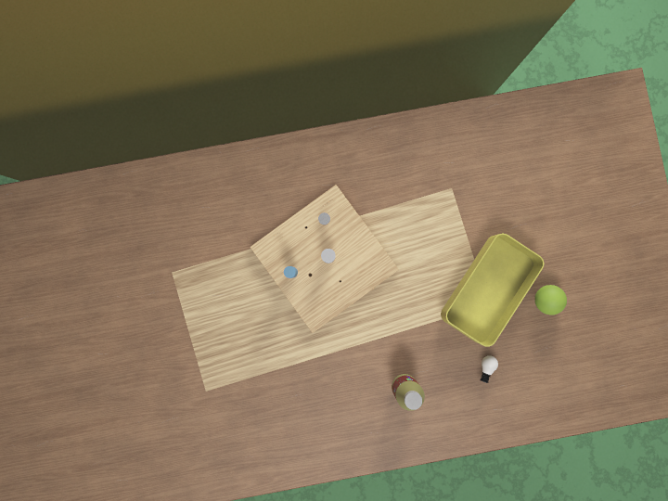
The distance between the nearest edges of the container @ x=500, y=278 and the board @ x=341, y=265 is 4.5 inches.
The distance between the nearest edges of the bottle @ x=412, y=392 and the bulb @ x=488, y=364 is 4.6 inches.
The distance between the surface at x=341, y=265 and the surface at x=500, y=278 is 12.2 inches.
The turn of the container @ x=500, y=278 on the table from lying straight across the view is 56°.
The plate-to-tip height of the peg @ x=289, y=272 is 2.4 inches.
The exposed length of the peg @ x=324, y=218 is 0.3 inches.
